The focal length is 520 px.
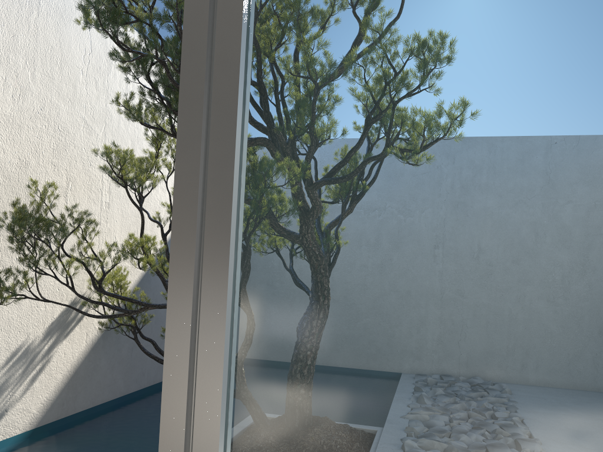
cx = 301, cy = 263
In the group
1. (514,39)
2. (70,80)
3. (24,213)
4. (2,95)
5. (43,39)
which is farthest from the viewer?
(70,80)

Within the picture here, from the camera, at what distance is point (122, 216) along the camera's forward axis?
4.19 meters

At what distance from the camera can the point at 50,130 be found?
11.1 feet

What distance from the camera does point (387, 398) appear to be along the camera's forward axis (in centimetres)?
32

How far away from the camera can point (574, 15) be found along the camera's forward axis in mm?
299

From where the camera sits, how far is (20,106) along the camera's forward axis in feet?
10.2

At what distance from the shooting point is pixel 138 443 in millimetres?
3319

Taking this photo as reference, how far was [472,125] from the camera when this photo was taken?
1.02 feet

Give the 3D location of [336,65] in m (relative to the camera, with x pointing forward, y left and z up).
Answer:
(0.33, -0.02, 0.13)

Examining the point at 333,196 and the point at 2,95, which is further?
the point at 2,95

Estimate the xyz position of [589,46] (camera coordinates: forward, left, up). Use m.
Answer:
(0.30, -0.16, 0.12)

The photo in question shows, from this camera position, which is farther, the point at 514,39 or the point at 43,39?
the point at 43,39

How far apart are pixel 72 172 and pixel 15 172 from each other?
503mm

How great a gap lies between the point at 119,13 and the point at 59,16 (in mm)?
1411

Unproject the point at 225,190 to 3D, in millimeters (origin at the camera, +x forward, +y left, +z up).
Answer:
(335, 49, 47)

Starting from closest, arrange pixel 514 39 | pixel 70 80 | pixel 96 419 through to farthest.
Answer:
pixel 514 39, pixel 70 80, pixel 96 419

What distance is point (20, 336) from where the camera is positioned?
3204 millimetres

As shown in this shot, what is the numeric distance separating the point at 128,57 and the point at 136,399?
2900 mm

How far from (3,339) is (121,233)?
1346mm

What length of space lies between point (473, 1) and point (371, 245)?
16cm

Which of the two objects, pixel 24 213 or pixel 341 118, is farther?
pixel 24 213

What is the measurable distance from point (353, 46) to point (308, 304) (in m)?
0.17

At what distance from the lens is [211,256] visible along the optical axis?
0.34 meters
